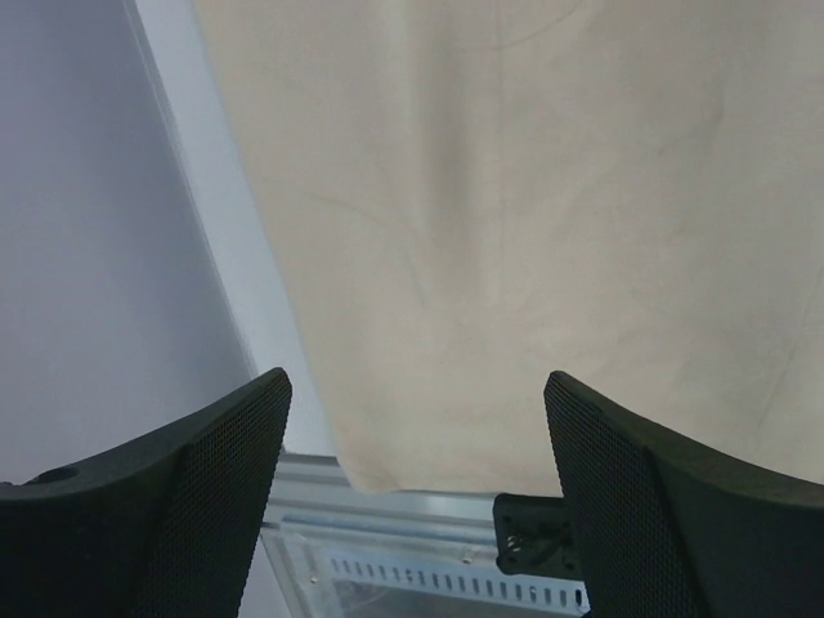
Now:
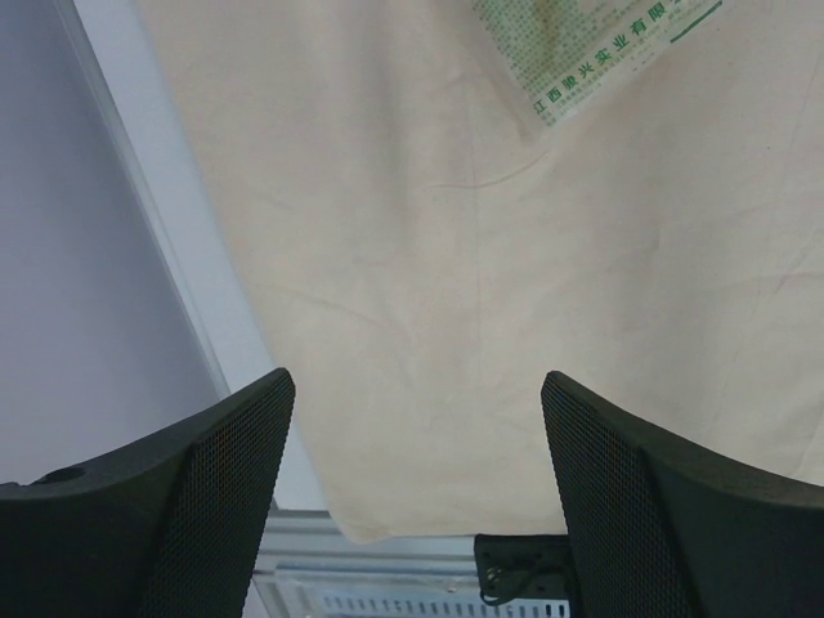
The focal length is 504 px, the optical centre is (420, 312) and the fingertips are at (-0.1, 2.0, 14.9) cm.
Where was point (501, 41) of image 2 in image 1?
out of view
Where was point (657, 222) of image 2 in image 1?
[721, 85]
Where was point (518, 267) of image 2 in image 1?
[549, 152]
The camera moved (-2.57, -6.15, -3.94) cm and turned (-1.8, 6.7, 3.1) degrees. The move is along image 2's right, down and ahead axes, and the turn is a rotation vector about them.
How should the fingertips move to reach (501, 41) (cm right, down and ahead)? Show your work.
In image 1: out of view, so can't triangulate
Estimated depth ≈ 21.5 cm
Right of the camera = (x − centre x) × depth ÷ focal length = (501 − 420) × 21.5 ÷ 504 = 3.5 cm
Down from the camera = (y − centre y) × depth ÷ focal length = (41 − 312) × 21.5 ÷ 504 = -11.6 cm
From the fingertips = (right, down, depth) − fingertips = (3.5, -11.6, 21.5) − (-0.1, 2.0, 14.9) = (3.6, -13.6, 6.6) cm
Between the fingers? no
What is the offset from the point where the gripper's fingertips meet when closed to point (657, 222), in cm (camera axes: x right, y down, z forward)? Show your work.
In image 1: (721, 85)
Lens distortion: small
Corrected for the turn = (721, 85) rotated by (1.8, -6.7, -3.1) degrees = (637, 66)
Shift in y = 66 − 222 = -156 px
Pixels from centre = 66 − 312 = -246 px
Depth = (focal length × move down − pixels from centre × move ahead) ÷ shift = (504 × (-6.15) − (-246) × (-3.94)) ÷ (-156) = (-3099.6 − 969.24) ÷ (-156) = -4068.84 ÷ (-156) = 26.1 cm
Right of the camera = (x − centre x) × depth ÷ focal length = (657 − 420) × 26.1 ÷ 504 = 12.3 cm
Down from the camera = (y − centre y) × depth ÷ focal length = (222 − 312) × 26.1 ÷ 504 = -4.7 cm
From the fingertips = (right, down, depth) − fingertips = (12.3, -4.7, 26.1) − (-0.1, 2.0, 14.9) = (12.4, -6.7, 11.2) cm
Between the fingers? no
